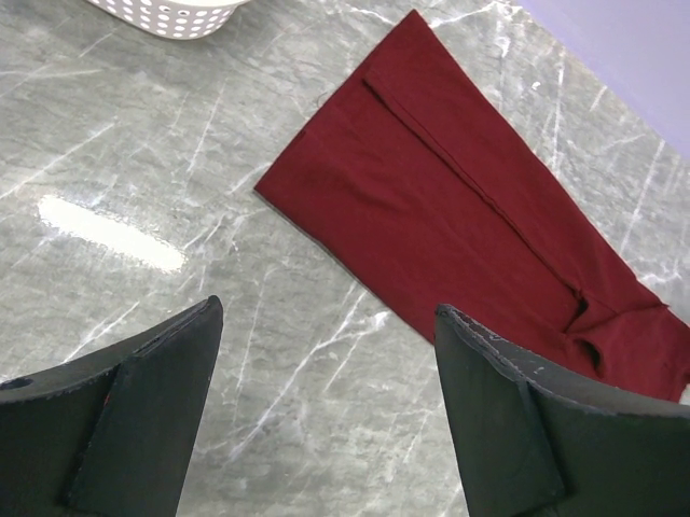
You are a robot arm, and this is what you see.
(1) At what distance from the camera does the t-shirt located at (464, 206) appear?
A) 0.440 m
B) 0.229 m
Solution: A)
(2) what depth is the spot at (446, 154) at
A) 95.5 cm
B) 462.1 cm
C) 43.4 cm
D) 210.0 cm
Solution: C)
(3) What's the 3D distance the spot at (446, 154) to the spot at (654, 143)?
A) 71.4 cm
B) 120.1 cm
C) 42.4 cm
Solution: C)
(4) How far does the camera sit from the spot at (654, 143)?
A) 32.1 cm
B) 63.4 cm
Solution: B)
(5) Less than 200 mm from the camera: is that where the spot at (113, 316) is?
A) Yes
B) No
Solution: B)
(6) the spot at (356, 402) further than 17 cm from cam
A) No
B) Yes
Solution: B)
